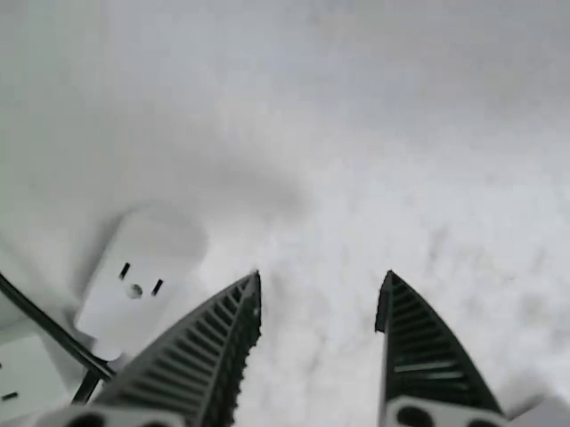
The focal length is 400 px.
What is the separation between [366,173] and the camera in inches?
5.59

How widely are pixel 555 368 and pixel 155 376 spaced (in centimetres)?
16.1

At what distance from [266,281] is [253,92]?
6.8cm

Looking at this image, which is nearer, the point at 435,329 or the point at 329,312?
the point at 435,329

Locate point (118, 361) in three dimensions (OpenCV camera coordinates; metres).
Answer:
(-0.057, 0.055, 0.146)

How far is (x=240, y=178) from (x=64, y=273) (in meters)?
0.074

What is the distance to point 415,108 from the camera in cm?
13.3

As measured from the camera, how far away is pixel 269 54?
0.425 ft

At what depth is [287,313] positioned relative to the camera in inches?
6.11

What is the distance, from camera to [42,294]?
150mm

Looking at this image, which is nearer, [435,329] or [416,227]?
[435,329]

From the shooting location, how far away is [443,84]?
0.429 ft

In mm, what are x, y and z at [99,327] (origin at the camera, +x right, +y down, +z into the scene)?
(-61, 40, 138)

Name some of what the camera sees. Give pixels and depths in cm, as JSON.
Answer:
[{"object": "white outlet socket", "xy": [137, 279], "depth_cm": 13.5}]

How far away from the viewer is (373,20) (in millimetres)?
125

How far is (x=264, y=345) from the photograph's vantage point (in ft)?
0.520

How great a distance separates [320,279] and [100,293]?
0.077 m
